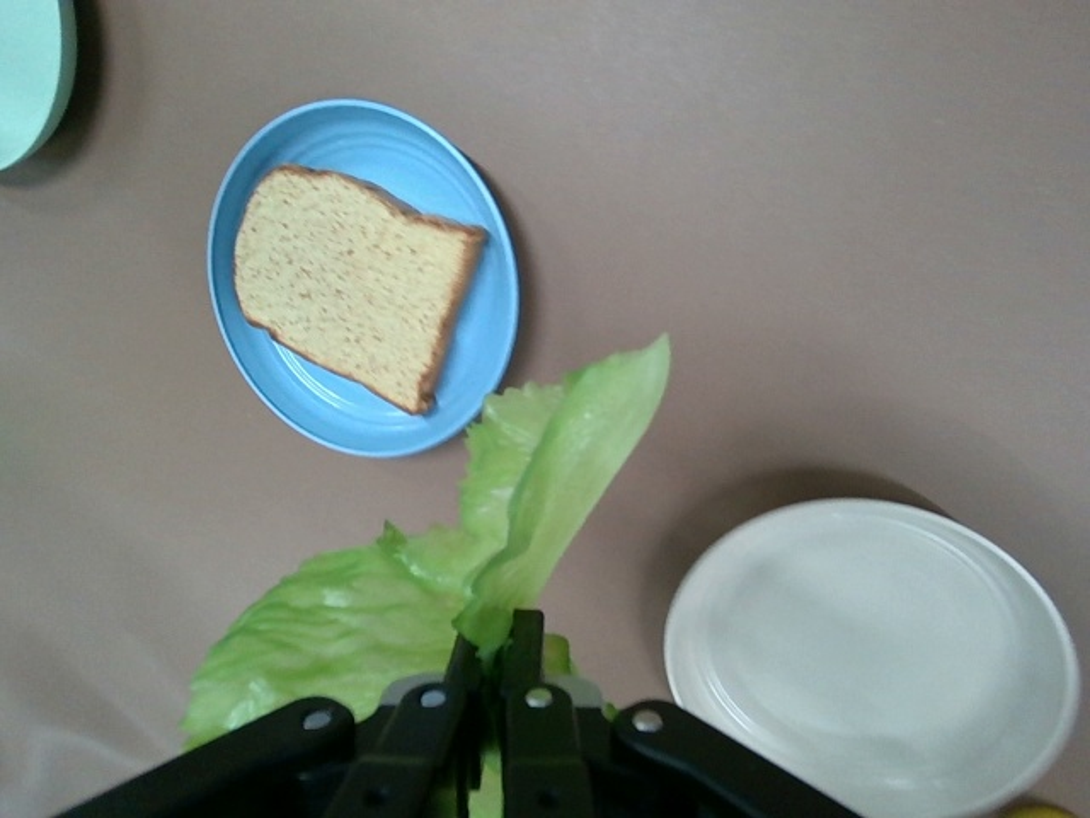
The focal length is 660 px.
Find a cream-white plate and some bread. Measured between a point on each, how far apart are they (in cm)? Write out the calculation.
Cream-white plate: at (860, 639), depth: about 36.2 cm
Bread: at (353, 276), depth: about 37.1 cm
Offset across the image: about 34.8 cm
Depth offset = 37.1 - 36.2 = 0.9 cm
Total distance = sqrt(offset across the image^2 + depth offset^2) = sqrt(34.8^2 + 0.9^2) = 34.8 cm
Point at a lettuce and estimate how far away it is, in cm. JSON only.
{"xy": [365, 617], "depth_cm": 15.2}
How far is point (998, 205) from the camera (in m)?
0.29
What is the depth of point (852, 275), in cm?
31.8
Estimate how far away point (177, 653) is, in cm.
53.7
